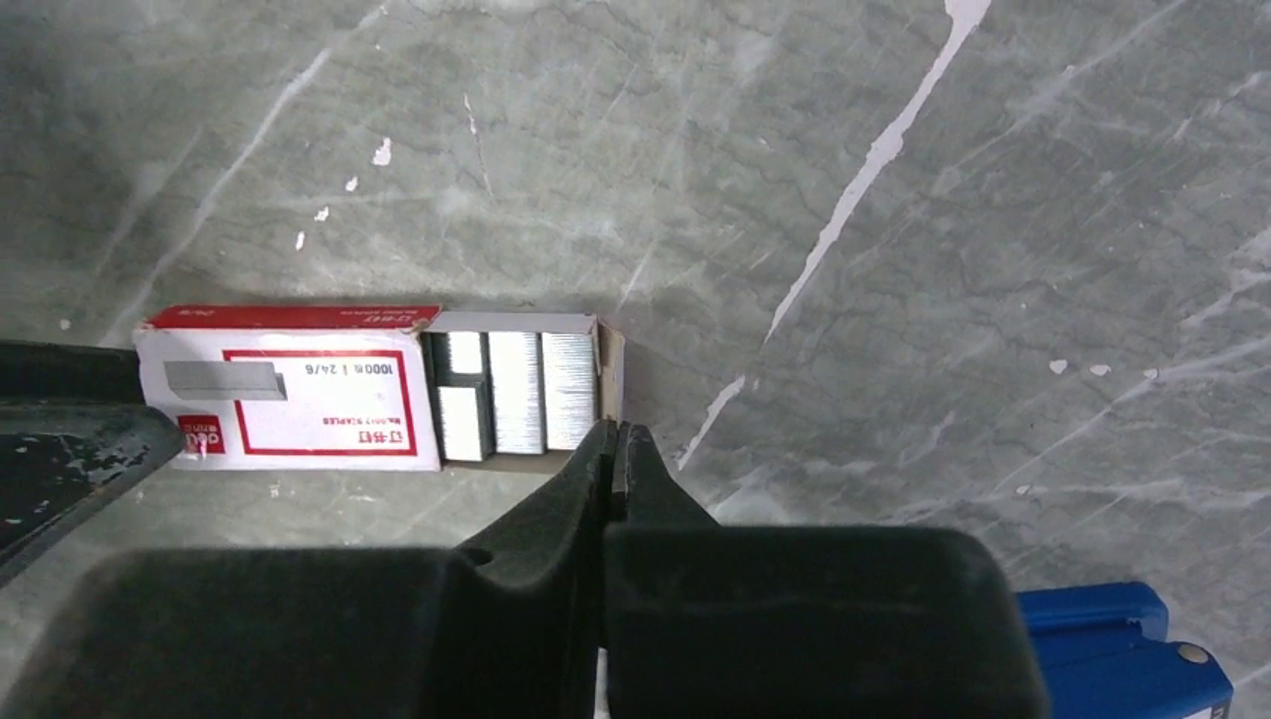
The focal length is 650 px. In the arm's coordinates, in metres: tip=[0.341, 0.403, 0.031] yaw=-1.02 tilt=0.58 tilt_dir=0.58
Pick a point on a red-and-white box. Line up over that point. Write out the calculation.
Red-and-white box: pixel (288, 385)
Going straight down, the gripper lands at: (627, 405)
Gap right in the picture ≈ -0.078 m
Gap up in the picture ≈ 0.011 m
Picture right, in the arm's axes = (cos(yaw), sin(yaw)) = (cos(-1.02), sin(-1.02)) = (0.523, -0.852)
Picture up, in the arm's axes = (-sin(yaw), cos(yaw)) = (0.852, 0.523)
Move = gap right × picture right + gap up × picture up = -0.078 × (0.523, -0.852) + 0.011 × (0.852, 0.523) = (-0.031, 0.072) m
New position = tip + move = (0.341, 0.403) + (-0.031, 0.072) = (0.310, 0.475) m
Length of the move = √((-0.031)² + 0.072²) = 0.078 m
Lined up already (within 0.02 m)? 0.078 ≥ 0.02, so no
